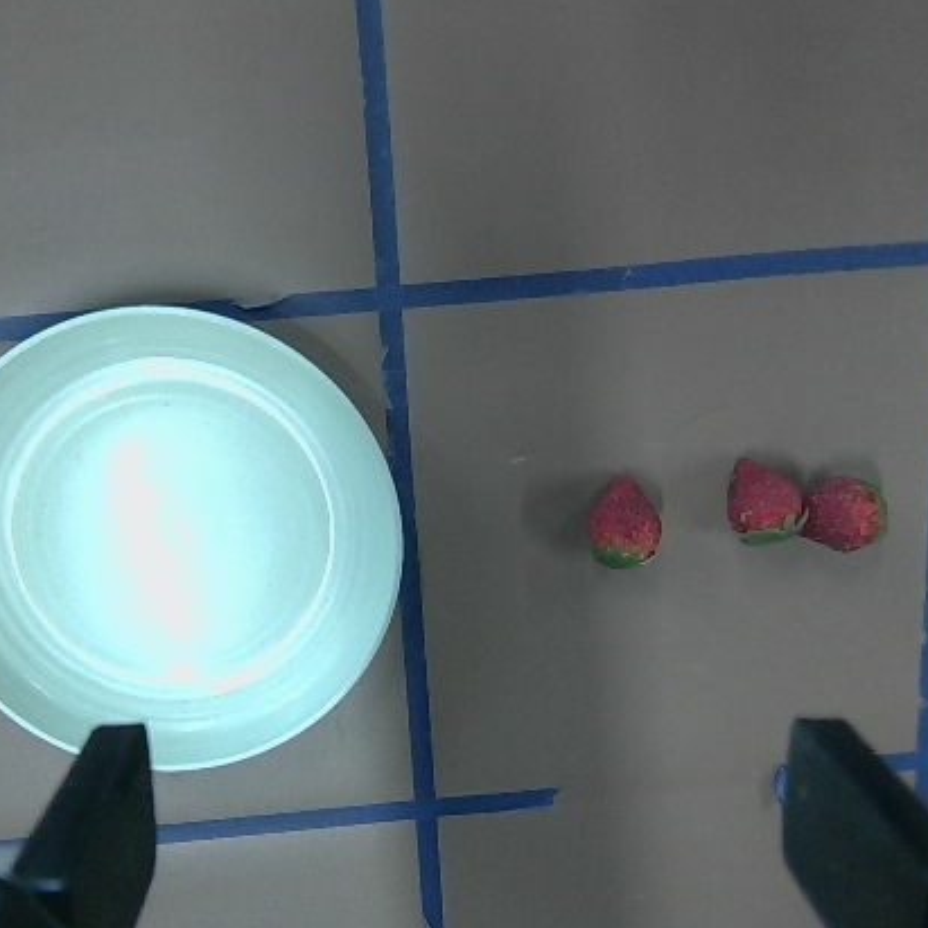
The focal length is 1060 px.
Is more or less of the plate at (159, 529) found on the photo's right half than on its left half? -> less
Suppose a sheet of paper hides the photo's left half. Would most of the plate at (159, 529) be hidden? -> yes
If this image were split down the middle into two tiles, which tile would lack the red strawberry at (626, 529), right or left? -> left
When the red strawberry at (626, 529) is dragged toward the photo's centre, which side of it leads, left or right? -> left
